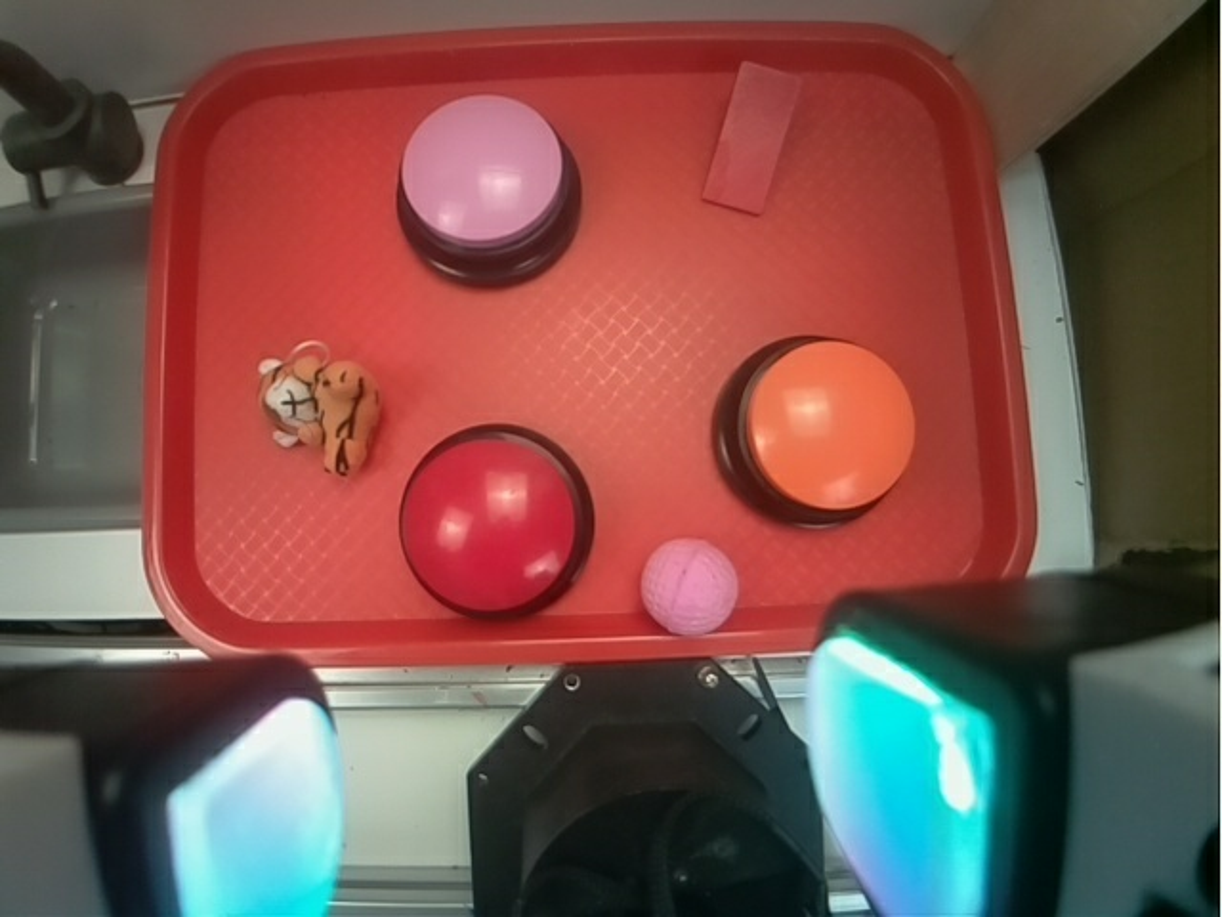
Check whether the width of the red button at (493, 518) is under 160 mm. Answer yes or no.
Yes
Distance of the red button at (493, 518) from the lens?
25.5 cm
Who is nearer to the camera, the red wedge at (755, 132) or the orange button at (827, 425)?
The orange button
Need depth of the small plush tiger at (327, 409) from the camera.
26.9 cm
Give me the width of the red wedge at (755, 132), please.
3.0 cm
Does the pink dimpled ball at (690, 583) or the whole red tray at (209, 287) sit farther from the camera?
The whole red tray
